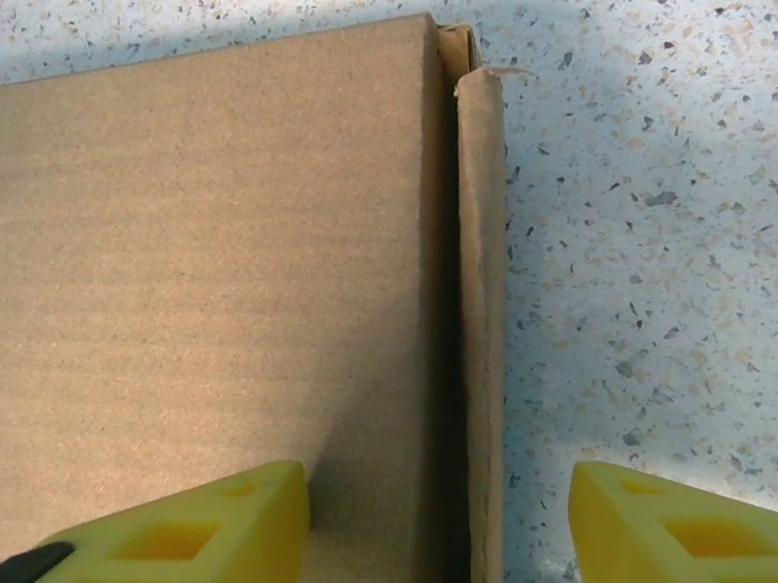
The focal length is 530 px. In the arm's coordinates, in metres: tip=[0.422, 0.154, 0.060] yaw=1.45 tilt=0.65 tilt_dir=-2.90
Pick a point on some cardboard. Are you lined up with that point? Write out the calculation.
Cardboard: pixel (250, 233)
Going straight down, the gripper lands at: (437, 487)
Error right in the image ≈ -0.039 m
Error up in the image ≈ 0.050 m
Image right, in the arm's axes = (cos(yaw), sin(yaw)) = (cos(1.45), sin(1.45)) = (0.121, 0.993)
Image up, in the arm's axes = (-sin(yaw), cos(yaw)) = (-0.993, 0.121)
Move = error right · image right + error up · image up = -0.039 · (0.121, 0.993) + 0.050 · (-0.993, 0.121) = (-0.054, -0.033) m
Target = tip + move = (0.422, 0.154) + (-0.054, -0.033) = (0.368, 0.121) m
Length of the move = √((-0.054)² + (-0.033)²) = 0.063 m
Lined up (within 0.02 m)? 0.063 ≥ 0.02, so no
